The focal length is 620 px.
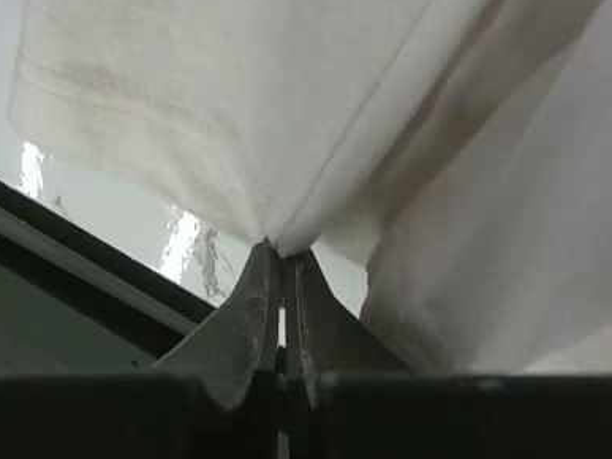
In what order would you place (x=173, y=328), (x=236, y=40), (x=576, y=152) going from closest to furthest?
(x=576, y=152), (x=236, y=40), (x=173, y=328)

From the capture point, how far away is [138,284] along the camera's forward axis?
0.20 metres

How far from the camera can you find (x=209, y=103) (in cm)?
14.9

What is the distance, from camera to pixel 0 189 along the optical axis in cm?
19.6

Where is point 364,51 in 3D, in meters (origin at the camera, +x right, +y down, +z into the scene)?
(0.012, -0.038, 0.128)

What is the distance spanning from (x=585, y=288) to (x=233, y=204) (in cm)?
8.6

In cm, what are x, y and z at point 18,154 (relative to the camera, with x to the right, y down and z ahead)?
(-8.7, -2.3, 18.3)

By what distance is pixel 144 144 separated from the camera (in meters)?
0.16

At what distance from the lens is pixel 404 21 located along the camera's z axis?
12.2 cm

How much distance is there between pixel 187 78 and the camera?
0.15 meters

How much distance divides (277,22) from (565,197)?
69 millimetres

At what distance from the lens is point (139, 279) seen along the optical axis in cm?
20.1

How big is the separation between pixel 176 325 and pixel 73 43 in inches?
3.92

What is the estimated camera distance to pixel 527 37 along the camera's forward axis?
0.12 meters

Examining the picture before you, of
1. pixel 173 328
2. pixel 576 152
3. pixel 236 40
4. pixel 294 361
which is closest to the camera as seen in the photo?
pixel 294 361

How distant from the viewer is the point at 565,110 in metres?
0.12

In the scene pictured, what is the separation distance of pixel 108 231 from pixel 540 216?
0.12m

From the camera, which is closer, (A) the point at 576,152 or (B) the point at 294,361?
(B) the point at 294,361

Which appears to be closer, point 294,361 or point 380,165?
point 294,361

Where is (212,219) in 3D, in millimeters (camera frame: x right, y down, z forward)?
(-26, -3, 170)

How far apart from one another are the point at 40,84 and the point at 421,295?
112 millimetres

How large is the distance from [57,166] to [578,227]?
140 mm
